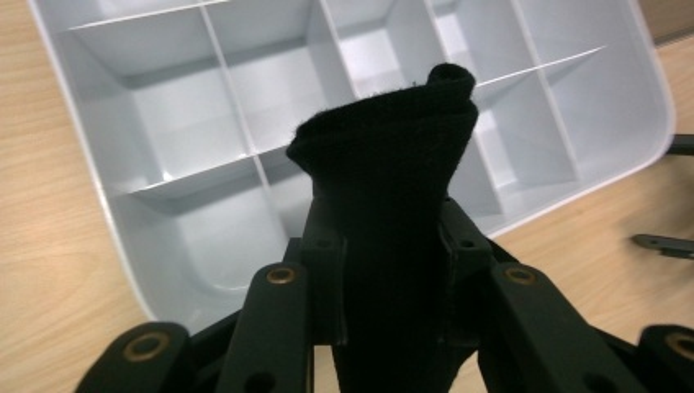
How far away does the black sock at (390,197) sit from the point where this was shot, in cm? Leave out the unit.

7.8

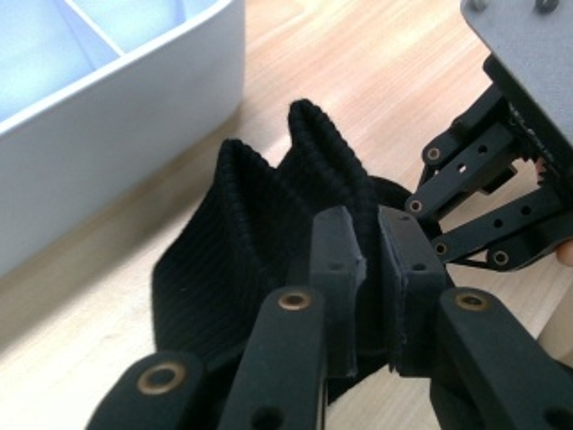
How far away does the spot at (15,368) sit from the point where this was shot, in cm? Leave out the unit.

16.4

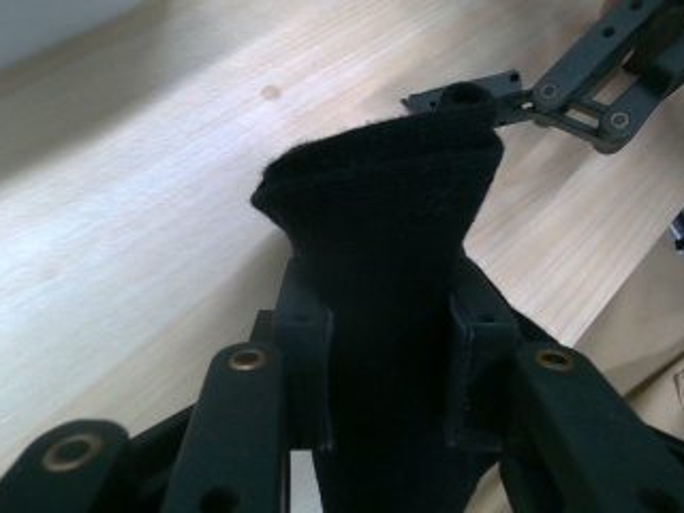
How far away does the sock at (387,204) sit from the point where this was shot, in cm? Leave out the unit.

7.3

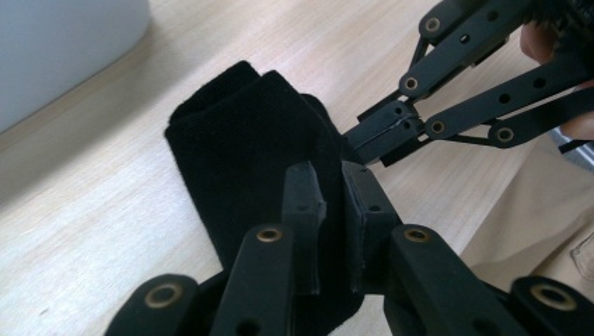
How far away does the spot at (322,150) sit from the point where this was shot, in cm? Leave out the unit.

9.5

